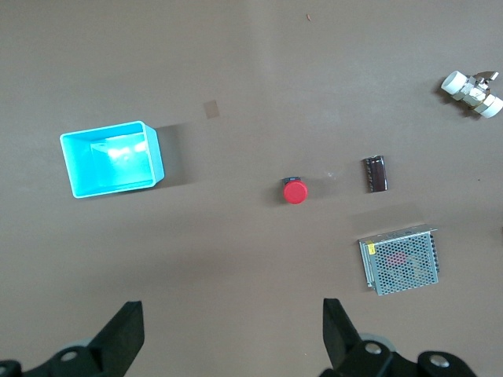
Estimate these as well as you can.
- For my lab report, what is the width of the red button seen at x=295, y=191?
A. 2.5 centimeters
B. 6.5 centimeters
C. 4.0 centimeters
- C
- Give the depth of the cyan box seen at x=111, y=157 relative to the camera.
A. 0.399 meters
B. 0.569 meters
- B
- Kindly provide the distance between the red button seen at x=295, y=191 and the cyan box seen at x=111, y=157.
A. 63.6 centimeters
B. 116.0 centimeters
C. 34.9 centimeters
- C
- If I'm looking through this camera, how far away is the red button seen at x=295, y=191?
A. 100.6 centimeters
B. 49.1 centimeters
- B
